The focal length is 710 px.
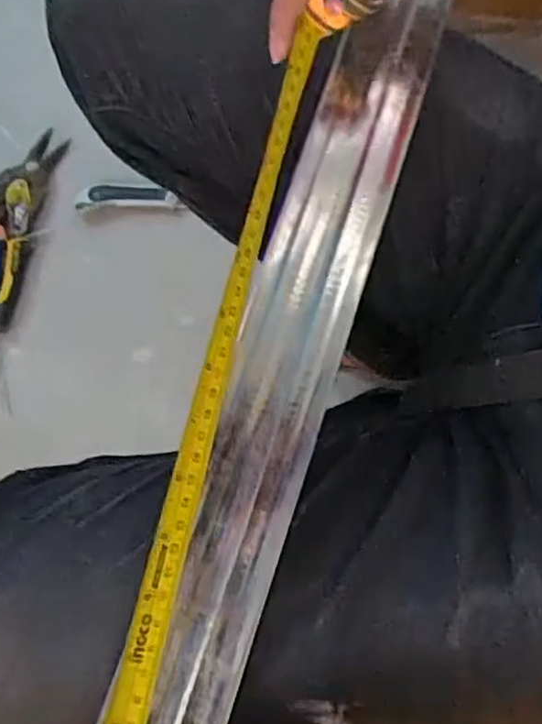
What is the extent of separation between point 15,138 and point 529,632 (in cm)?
73.1

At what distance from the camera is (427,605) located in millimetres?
334

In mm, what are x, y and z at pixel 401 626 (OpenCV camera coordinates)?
(61, 125, 330)

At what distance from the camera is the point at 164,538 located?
30.3cm

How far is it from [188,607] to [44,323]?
509 millimetres

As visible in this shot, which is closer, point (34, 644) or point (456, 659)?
point (34, 644)

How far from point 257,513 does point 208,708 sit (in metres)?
0.084

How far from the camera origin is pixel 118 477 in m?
0.352

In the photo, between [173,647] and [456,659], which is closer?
[173,647]

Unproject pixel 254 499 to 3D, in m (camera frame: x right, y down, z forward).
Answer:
(-0.008, 0.063, 0.321)

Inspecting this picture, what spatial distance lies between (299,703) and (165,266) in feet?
1.706

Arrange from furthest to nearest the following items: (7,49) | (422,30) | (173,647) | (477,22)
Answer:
(7,49) → (477,22) → (422,30) → (173,647)

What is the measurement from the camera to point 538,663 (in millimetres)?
342

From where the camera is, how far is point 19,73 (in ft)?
2.809

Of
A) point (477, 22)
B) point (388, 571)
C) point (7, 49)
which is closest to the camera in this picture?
point (388, 571)

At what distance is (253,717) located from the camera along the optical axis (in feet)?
1.007

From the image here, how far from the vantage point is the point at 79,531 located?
0.321 metres

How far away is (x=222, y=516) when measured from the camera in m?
0.314

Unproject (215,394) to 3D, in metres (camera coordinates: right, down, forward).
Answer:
(-0.025, 0.015, 0.323)

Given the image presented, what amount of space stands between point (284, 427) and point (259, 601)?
79 millimetres

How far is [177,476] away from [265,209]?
5.28 inches

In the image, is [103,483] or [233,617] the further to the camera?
[103,483]

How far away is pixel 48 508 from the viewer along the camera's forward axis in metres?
0.340
